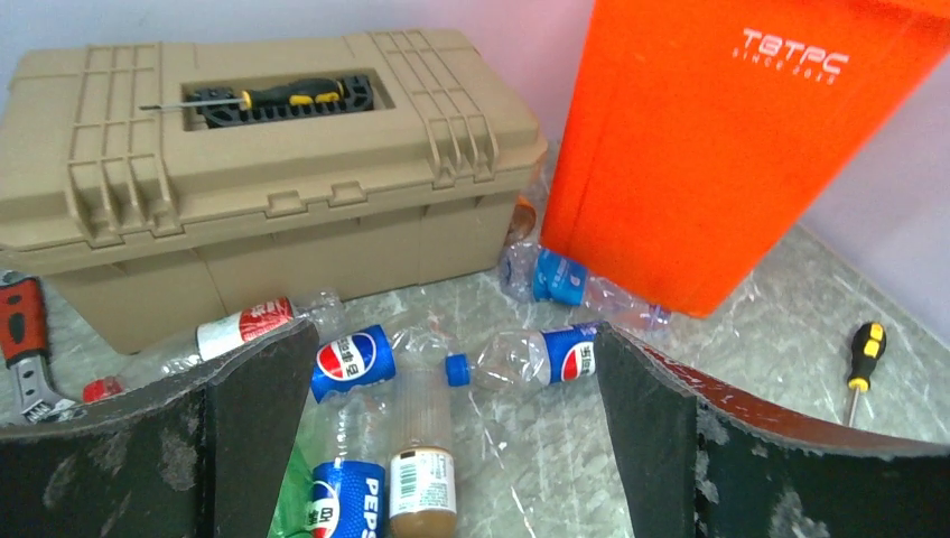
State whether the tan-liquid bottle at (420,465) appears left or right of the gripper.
left

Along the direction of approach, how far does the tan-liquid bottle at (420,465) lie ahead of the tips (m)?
approximately 0.041 m

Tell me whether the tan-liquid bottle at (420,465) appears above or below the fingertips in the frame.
below

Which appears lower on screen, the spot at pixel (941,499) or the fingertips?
the spot at pixel (941,499)

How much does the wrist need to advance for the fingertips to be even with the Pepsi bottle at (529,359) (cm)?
approximately 14.5 cm

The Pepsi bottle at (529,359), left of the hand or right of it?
right

